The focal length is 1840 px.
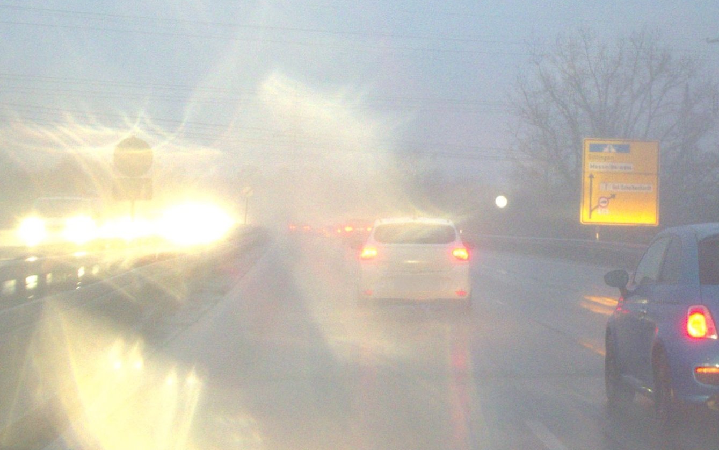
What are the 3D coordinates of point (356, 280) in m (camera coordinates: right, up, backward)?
(-0.04, -0.78, -25.98)

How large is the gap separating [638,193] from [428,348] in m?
45.7

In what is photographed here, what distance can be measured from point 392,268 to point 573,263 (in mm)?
45464

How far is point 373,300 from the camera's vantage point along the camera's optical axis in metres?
26.2

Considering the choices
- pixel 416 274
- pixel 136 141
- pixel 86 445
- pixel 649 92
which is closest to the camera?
pixel 86 445

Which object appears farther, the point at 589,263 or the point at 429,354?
the point at 589,263

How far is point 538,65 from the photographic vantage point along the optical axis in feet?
233

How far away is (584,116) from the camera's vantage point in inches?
2783

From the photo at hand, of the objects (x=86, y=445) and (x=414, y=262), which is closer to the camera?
(x=86, y=445)

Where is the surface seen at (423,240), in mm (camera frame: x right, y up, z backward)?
(906, -216, -26077)

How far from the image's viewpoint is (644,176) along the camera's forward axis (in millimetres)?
70683

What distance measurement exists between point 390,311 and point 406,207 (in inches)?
58.3

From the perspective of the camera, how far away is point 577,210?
70.9 meters

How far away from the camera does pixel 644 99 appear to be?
231 feet

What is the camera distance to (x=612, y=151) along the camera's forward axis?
70676 millimetres

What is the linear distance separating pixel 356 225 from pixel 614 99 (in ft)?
150

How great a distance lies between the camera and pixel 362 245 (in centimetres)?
2618

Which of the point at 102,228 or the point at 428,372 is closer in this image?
the point at 428,372

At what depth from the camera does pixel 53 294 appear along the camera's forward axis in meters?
19.4

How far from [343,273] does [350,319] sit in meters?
0.68

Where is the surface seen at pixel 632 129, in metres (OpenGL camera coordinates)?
(10.49, 3.66, -70.66)

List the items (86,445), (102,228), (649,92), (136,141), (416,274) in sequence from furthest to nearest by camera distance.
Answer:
(649,92) > (102,228) > (136,141) > (416,274) > (86,445)

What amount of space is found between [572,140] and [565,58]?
3162 mm
